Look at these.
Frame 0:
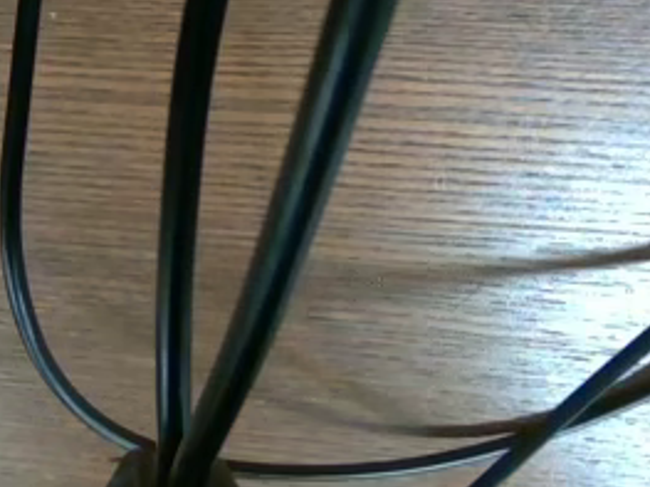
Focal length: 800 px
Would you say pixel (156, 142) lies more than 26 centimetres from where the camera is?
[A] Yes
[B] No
B
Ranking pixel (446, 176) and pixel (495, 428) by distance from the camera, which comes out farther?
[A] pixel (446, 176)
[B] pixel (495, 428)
B
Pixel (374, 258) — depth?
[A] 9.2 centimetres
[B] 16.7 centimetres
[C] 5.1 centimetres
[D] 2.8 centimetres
B
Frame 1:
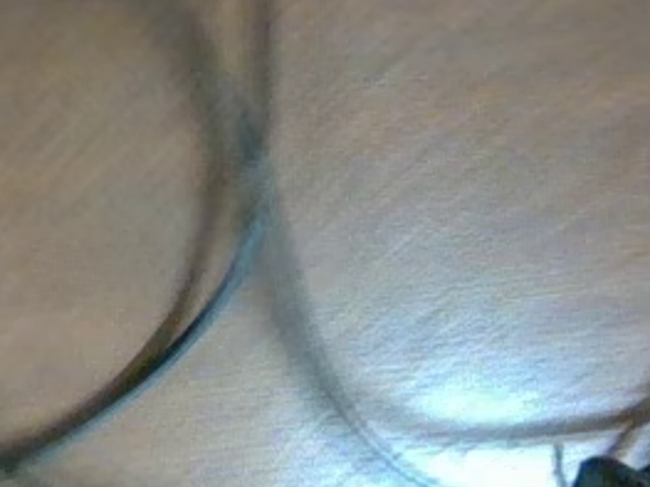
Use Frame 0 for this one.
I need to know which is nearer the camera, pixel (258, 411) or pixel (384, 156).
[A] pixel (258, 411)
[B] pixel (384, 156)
B
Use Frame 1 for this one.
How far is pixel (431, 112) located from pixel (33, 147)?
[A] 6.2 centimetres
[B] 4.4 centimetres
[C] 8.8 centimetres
C
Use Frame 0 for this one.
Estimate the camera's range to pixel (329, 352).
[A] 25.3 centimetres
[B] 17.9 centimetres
B
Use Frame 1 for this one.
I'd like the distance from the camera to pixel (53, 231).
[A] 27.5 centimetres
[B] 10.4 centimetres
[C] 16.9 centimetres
C
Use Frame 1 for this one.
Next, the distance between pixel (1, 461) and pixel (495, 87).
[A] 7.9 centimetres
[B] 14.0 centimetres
B
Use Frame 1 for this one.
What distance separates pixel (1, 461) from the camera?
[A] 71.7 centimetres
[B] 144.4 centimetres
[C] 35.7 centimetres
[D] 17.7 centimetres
D
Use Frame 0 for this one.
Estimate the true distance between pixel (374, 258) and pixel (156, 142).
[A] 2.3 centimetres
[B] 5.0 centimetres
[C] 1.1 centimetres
B
